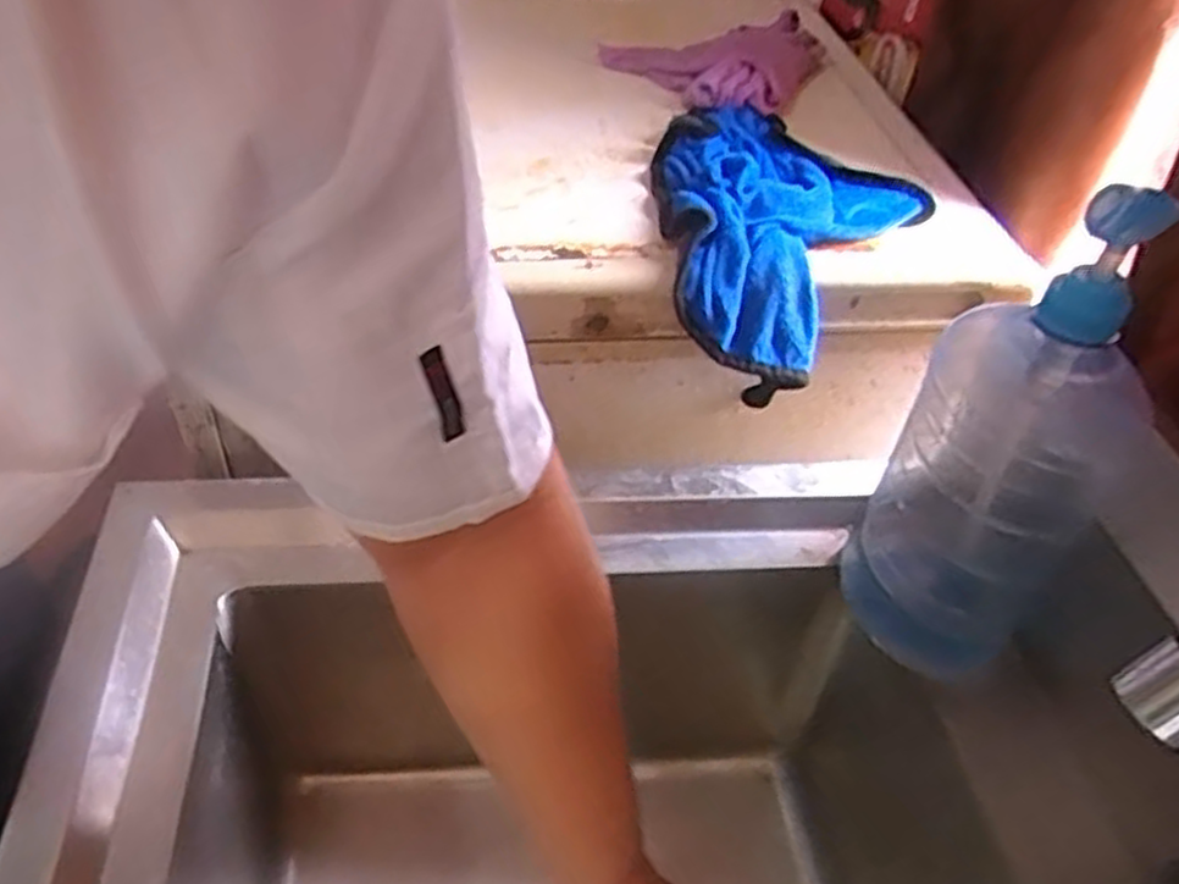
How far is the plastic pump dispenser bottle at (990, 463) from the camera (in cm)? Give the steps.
Opposite edges: (1129, 184), (912, 671)
True size ≈ 27.3 cm
Size in the image = √((1129 - 912)² + (671 - 184)²) = 533 px
Focal length ≈ 920 px
Distance = focal length × true size / size in the image = 920 × 27.3 / 533 = 47.1 cm
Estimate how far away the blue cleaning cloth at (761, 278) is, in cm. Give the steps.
Opposite edges: (909, 181), (743, 403)
True size ≈ 19.9 cm
Size in the image = √((909 - 743)² + (403 - 181)²) = 277 px
Distance = focal length × true size / size in the image = 920 × 19.9 / 277 = 66.1 cm
